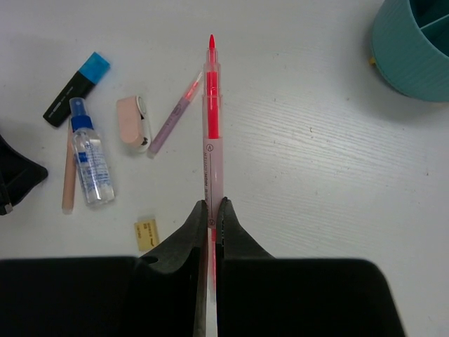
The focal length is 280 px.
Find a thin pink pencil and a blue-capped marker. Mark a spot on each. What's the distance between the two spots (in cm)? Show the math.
Thin pink pencil: at (172, 115), depth ~ 33.2 cm
Blue-capped marker: at (76, 88), depth ~ 33.7 cm
Offset in the image plane ~ 12.5 cm
Depth offset = 33.7 - 33.2 = 0.5 cm
Total distance = sqrt(offset in the image plane**2 + depth offset**2) = sqrt(12.5**2 + 0.5**2) = 12.5 cm
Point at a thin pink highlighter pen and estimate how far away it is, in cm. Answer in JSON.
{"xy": [212, 133], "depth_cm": 13.2}
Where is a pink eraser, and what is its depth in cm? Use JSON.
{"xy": [132, 122], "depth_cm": 30.5}
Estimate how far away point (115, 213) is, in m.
0.331
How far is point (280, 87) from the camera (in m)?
0.337
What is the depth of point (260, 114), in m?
0.334
